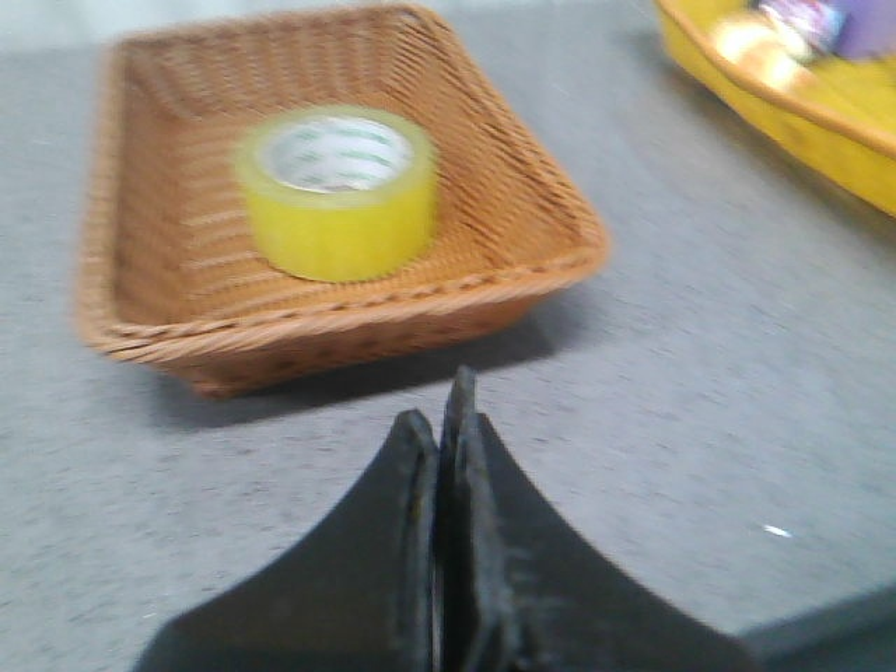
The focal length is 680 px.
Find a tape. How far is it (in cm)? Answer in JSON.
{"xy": [338, 178], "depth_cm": 43.9}
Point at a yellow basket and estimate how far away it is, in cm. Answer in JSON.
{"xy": [835, 125], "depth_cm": 40.7}
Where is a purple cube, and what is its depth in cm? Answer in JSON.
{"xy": [870, 31], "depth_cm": 59.5}
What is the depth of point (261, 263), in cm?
39.8
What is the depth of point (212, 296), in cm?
37.8
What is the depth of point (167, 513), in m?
0.29
